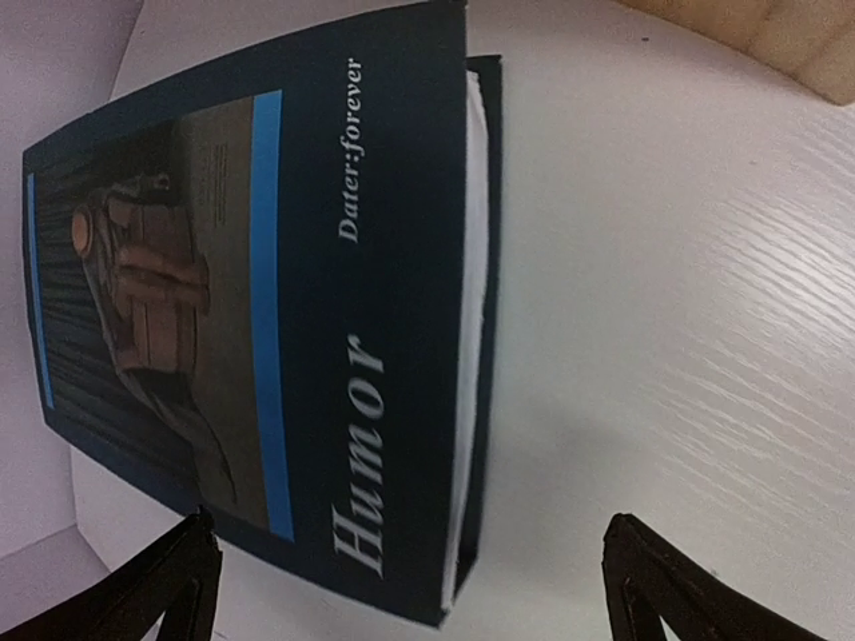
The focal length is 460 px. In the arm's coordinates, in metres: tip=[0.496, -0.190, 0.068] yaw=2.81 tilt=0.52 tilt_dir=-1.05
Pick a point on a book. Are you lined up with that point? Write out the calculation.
Book: pixel (262, 234)
Spot straight below the gripper: (444, 508)
Offset right in the image ≈ -0.053 m
Offset up in the image ≈ 0.072 m
Image right, in the arm's axes = (cos(yaw), sin(yaw)) = (cos(2.81), sin(2.81)) = (-0.946, 0.326)
Image up, in the arm's axes = (-sin(yaw), cos(yaw)) = (-0.326, -0.946)
Move = offset right × image right + offset up × image up = -0.053 × (-0.946, 0.326) + 0.072 × (-0.326, -0.946) = (0.027, -0.085) m
Goal = tip + move = (0.496, -0.190) + (0.027, -0.085) = (0.523, -0.275) m
Length of the move = √(0.027² + (-0.085)²) = 0.089 m
Lined up (within 0.02 m)? 0.089 ≥ 0.02, so no
